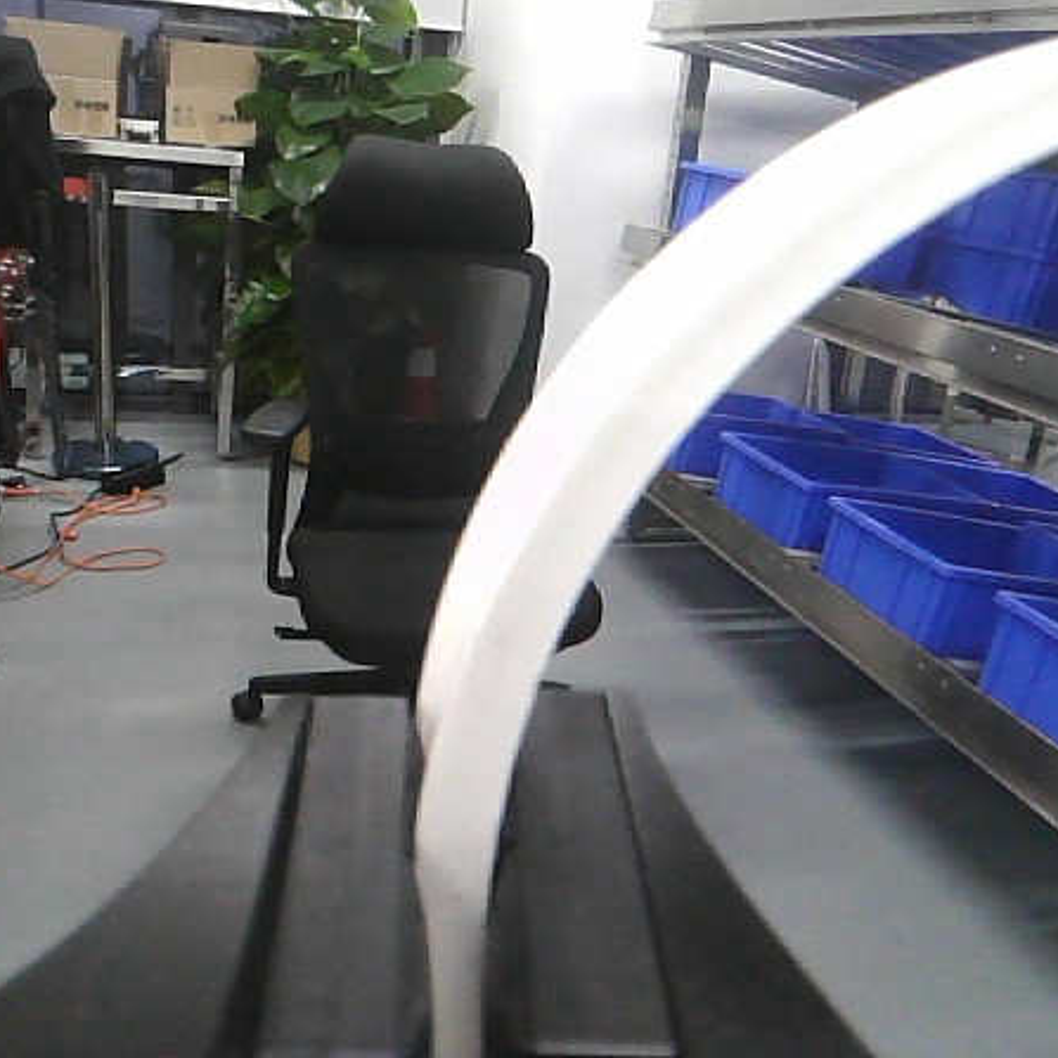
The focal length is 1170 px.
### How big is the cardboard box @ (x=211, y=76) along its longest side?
0.27 m

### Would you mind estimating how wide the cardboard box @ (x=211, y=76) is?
0.19 m

